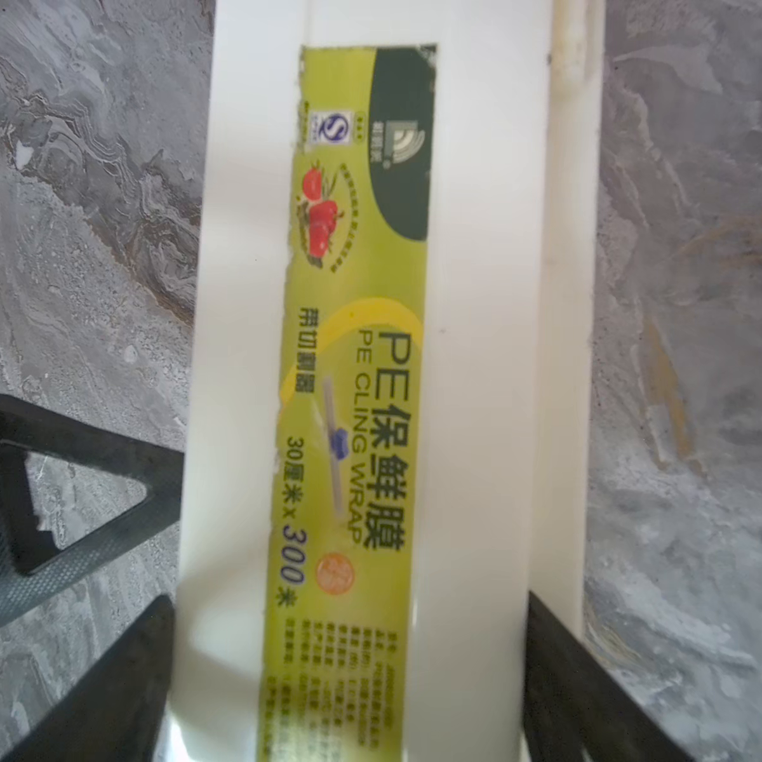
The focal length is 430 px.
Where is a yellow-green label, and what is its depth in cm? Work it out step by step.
Location: (350, 432)
Edge pixels: (280, 399), (419, 407)
Span in the image = sqrt((419 - 280)^2 + (407 - 399)^2) = 139 px
Real span ≈ 2.8 cm
Distance = focal length * real span / span in the image = 430 * 2.8 / 139 = 8.7 cm
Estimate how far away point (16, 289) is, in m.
0.303
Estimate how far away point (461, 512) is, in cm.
8.4
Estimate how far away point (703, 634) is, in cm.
14.5
